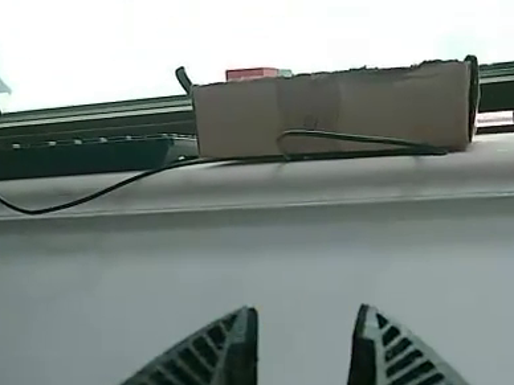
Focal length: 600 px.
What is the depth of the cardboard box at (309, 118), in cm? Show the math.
Physical span ≈ 18.1 cm
Endpoints: (198, 128), (478, 103)
Span in the image = √((478 − 198)² + (128 − 103)²) = 281 px
Distance = focal length × physical span ÷ span in the image = 600 × 18.1 ÷ 281 = 38.6 cm
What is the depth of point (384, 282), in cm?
41.5
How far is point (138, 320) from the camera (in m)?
0.461
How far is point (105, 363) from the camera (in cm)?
47.3
